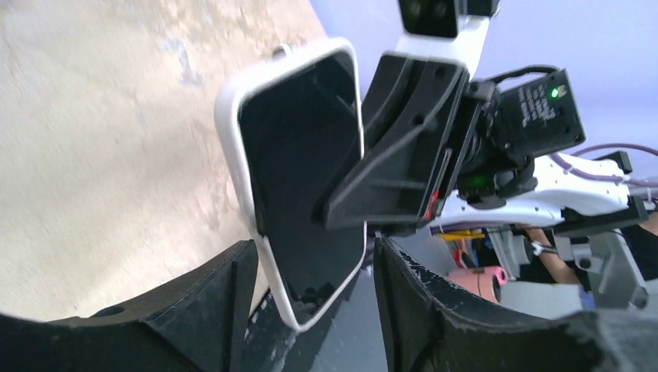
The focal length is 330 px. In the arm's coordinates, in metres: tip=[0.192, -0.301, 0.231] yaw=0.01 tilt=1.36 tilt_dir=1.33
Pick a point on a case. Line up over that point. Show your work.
Case: pixel (303, 179)
Where the gripper would land: (288, 251)
Offset right in the picture ≈ -0.010 m, ignoring height (the point only appears right of the landing spot because of the viewpoint)
Offset up in the picture ≈ 0.029 m
Picture right, in the arm's axes = (cos(yaw), sin(yaw)) = (cos(0.01), sin(0.01)) = (1.000, 0.010)
Picture up, in the arm's axes = (-sin(yaw), cos(yaw)) = (-0.010, 1.000)
Move = offset right × picture right + offset up × picture up = -0.010 × (1.000, 0.010) + 0.029 × (-0.010, 1.000) = (-0.010, 0.029) m
Target = tip + move = (0.192, -0.301) + (-0.010, 0.029) = (0.182, -0.272) m
Length of the move = √((-0.010)² + 0.029²) = 0.031 m
Lined up already (within 0.02 m)? 0.031 ≥ 0.02, so no
